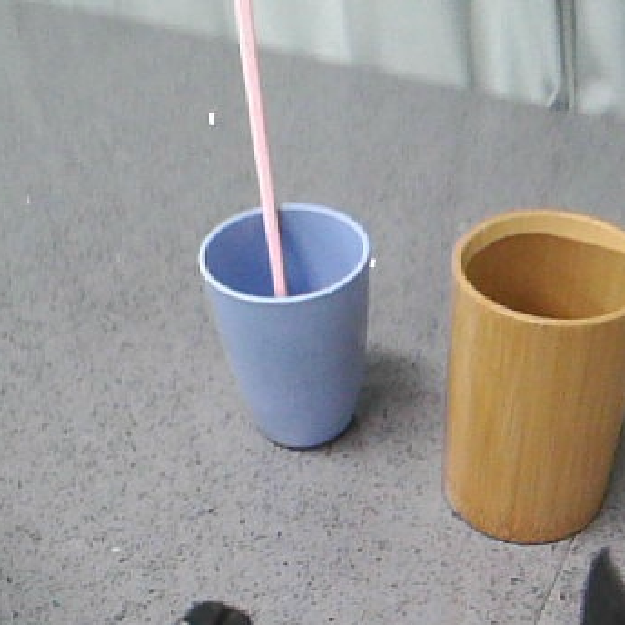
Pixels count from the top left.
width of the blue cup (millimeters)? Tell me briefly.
69 millimetres or so.

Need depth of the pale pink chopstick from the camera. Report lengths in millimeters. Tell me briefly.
It's about 406 millimetres away.

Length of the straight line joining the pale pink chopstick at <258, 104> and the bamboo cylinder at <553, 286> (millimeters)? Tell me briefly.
They're about 156 millimetres apart.

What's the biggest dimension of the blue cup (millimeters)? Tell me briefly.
Best guess, 121 millimetres.

